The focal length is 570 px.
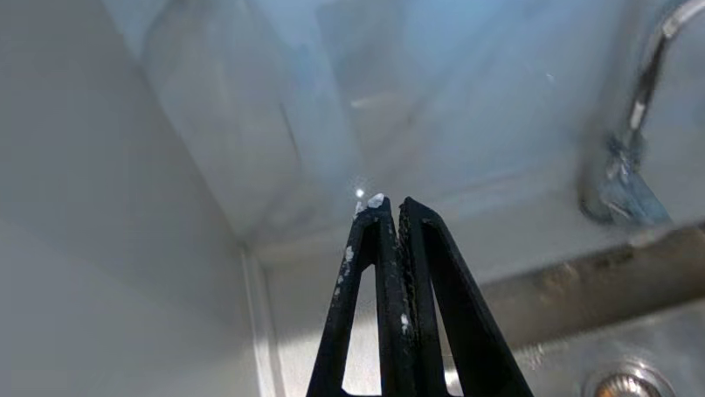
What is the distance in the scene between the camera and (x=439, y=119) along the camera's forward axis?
0.58m

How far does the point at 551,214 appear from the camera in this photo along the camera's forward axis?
2.134 ft

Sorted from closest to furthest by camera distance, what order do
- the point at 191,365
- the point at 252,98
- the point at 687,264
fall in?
the point at 191,365 → the point at 252,98 → the point at 687,264

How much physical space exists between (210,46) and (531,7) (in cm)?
27.9

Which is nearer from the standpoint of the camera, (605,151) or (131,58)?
(131,58)

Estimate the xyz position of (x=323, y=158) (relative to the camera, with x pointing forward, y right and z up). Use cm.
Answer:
(58.6, -2.9, 4.0)

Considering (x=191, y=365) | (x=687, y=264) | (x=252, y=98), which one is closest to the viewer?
(x=191, y=365)

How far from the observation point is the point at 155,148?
451 millimetres

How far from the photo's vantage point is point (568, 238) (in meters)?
0.63

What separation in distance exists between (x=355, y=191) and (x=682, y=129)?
39.4 cm

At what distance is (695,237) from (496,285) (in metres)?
0.25

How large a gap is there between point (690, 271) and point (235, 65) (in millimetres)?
630

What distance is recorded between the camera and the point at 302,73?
0.51m

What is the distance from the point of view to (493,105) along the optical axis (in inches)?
23.08

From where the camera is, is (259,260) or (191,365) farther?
(259,260)

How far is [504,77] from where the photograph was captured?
0.56 meters

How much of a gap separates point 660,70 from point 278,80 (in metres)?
0.35

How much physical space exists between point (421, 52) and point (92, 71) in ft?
0.91

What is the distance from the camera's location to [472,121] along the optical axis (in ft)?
1.95

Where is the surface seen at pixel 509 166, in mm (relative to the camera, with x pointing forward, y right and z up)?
(655, 179, 35)

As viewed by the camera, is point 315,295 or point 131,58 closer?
point 131,58

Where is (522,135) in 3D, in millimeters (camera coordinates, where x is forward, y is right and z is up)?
(625, 184, 68)

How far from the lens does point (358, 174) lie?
61.2 centimetres
